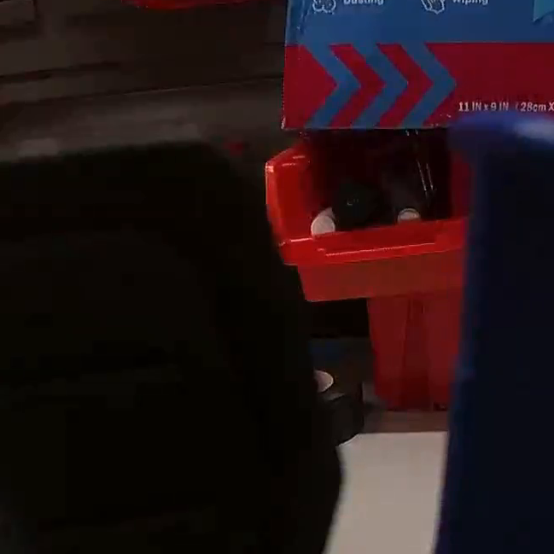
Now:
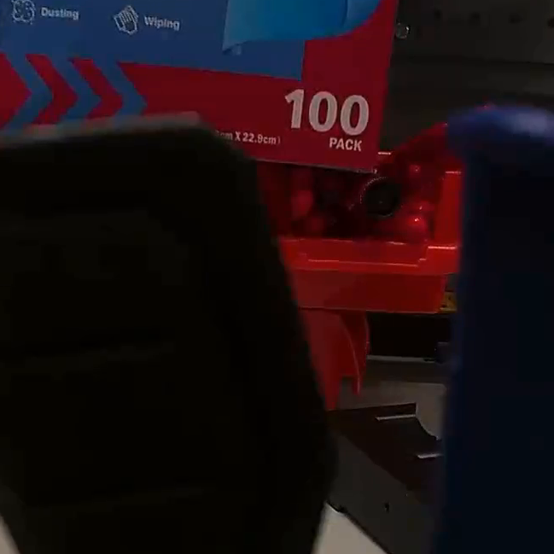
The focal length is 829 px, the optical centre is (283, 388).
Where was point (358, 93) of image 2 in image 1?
out of view
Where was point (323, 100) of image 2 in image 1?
out of view
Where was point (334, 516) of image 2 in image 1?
out of view
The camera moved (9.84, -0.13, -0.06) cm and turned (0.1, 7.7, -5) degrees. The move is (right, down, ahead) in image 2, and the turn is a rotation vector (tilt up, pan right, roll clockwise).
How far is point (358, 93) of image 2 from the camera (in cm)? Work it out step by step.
Same point in image 1: out of view, so can't triangulate
Depth by eye ≈ 35.9 cm
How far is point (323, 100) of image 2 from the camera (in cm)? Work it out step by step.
Same point in image 1: out of view, so can't triangulate
Depth by eye ≈ 36.0 cm
